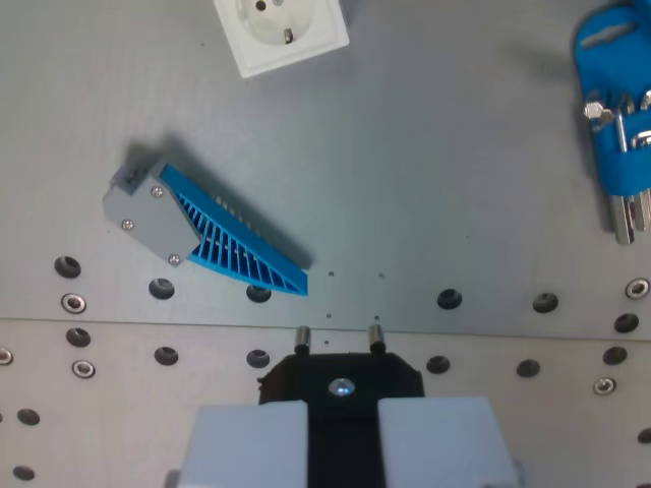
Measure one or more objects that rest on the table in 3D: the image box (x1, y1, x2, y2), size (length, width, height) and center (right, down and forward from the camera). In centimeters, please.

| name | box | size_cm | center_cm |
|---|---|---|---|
| blue gray plastic part | [160, 164, 308, 296] | [11.8, 3.5, 3.4] | [-6.5, -0.4, 40.9] |

